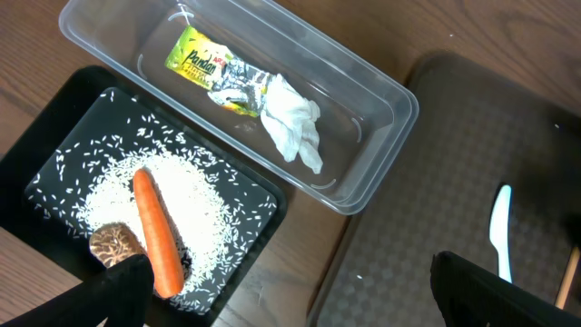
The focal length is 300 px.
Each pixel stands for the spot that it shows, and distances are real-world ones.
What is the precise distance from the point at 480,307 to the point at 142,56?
40.4 cm

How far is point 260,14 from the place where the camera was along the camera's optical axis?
0.30m

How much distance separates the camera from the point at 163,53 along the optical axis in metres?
0.36

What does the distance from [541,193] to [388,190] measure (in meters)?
0.20

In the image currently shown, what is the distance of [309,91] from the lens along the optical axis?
36.7 cm

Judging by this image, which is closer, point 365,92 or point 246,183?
point 365,92

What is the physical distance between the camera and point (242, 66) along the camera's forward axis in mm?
339

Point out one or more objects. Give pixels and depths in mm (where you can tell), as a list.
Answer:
- black tray (36, 163): 331 mm
- yellow-green wrapper (204, 67): 350 mm
- clear tub (381, 100)
- carrot (156, 231): 315 mm

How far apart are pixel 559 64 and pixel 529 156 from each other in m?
0.14

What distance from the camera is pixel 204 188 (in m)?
0.34

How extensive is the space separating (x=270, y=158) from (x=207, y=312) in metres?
0.19

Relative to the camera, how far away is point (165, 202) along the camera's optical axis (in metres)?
0.34

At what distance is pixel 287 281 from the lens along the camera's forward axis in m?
0.34

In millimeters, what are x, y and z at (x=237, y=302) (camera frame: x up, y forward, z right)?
(-157, 335, -63)

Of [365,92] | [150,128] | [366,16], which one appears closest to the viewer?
[365,92]

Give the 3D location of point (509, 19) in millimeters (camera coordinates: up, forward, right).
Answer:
(199, 401, 298)

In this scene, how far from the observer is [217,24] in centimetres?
36.8
